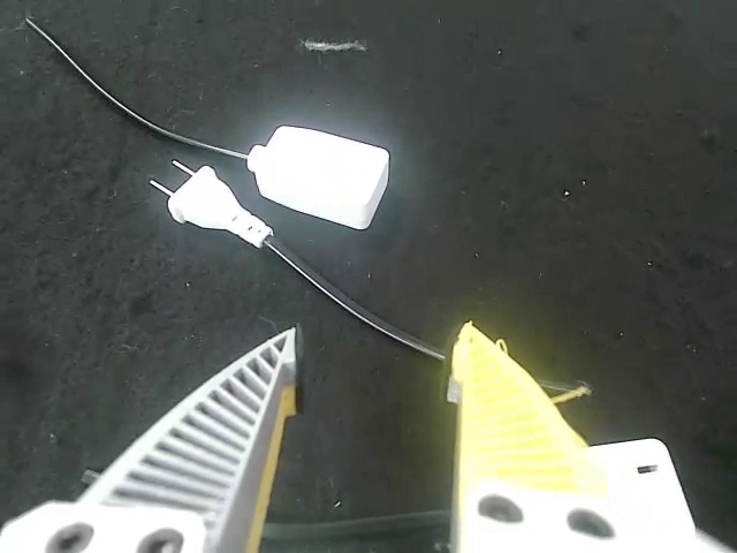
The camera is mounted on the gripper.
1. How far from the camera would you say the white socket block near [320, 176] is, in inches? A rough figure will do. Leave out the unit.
8
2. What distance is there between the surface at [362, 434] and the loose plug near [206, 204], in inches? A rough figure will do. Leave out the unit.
4
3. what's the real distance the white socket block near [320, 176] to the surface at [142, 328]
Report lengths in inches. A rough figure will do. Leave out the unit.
3
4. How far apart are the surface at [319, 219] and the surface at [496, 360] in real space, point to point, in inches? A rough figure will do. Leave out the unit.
5
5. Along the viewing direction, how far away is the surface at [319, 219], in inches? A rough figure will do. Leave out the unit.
8
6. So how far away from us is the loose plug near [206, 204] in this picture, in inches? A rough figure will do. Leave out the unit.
8
